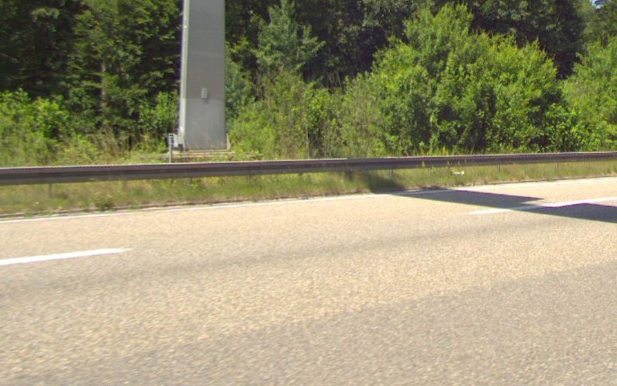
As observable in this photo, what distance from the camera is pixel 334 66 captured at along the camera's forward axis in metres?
46.2

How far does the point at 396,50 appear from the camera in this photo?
27454mm

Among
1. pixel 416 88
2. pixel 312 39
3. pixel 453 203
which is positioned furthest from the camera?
pixel 312 39

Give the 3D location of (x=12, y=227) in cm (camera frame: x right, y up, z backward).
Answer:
(-432, -46, -1132)

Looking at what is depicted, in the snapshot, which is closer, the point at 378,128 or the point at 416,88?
the point at 416,88

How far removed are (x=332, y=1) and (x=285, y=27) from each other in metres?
9.32

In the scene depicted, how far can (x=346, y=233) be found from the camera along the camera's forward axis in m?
9.93

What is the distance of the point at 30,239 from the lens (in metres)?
10.0

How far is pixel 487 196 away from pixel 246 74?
28.2 metres

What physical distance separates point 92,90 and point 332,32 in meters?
17.4

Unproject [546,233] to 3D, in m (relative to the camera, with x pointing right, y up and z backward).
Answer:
(3.38, -0.57, -9.42)

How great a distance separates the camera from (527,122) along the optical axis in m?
24.6

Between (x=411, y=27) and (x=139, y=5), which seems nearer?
(x=411, y=27)

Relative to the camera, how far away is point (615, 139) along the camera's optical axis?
28196mm

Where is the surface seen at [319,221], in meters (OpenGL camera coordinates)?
(0.20, -0.43, -11.31)

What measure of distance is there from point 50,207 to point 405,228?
671 cm

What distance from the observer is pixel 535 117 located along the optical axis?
83.2 ft

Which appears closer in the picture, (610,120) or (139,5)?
(610,120)

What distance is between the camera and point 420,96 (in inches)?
941

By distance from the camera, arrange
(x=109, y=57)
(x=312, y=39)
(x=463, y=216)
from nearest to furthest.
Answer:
(x=463, y=216) → (x=109, y=57) → (x=312, y=39)

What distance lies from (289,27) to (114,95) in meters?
10.7

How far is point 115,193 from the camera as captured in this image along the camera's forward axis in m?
13.9

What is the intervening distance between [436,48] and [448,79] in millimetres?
1363
